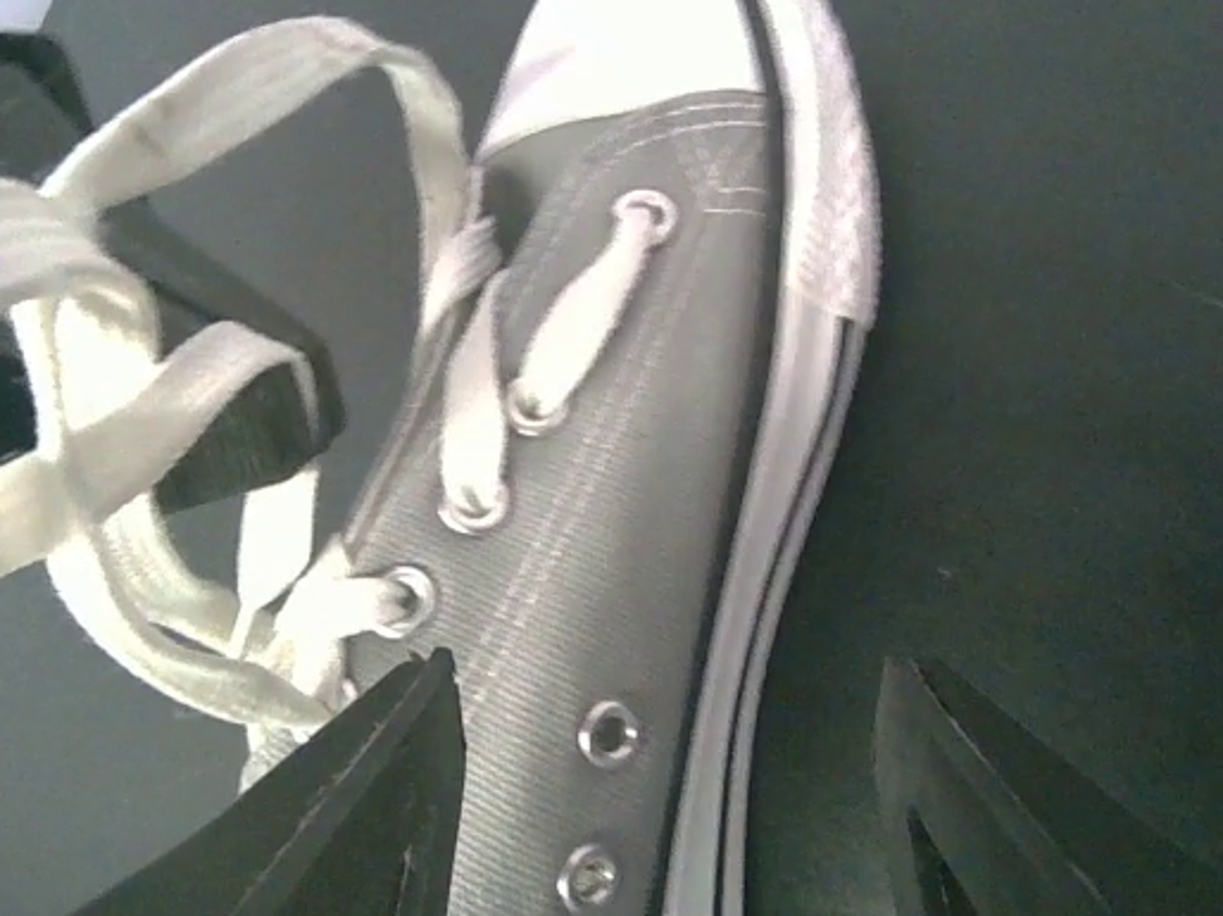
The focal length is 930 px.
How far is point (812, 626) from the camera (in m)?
0.154
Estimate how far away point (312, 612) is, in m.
0.125
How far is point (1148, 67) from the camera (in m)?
0.149
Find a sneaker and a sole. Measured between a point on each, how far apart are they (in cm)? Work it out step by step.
Sneaker: pixel (648, 274), depth ~ 13.5 cm
Sole: pixel (819, 334), depth ~ 14.3 cm
Gap in the image plane ~ 2.8 cm
Depth gap = 14.3 - 13.5 = 0.8 cm
Straight-line distance = sqrt(gap in the image plane**2 + depth gap**2) = sqrt(2.8**2 + 0.8**2) = 2.9 cm
